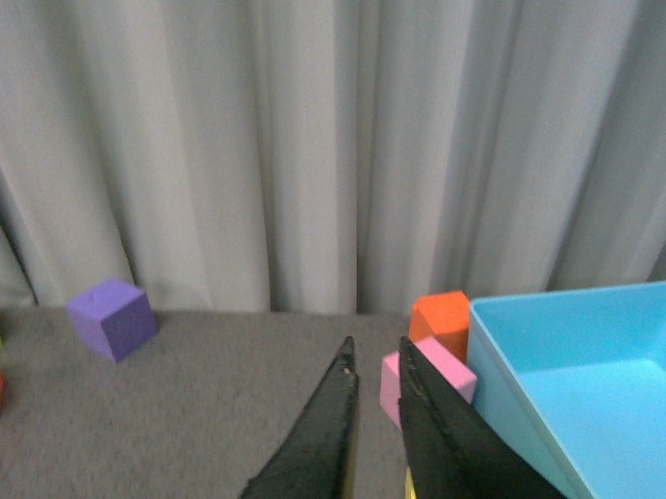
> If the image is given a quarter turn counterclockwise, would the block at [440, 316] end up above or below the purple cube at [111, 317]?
Above
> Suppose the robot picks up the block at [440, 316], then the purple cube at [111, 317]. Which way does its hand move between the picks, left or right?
Left
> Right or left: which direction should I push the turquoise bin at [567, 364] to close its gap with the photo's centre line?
Left
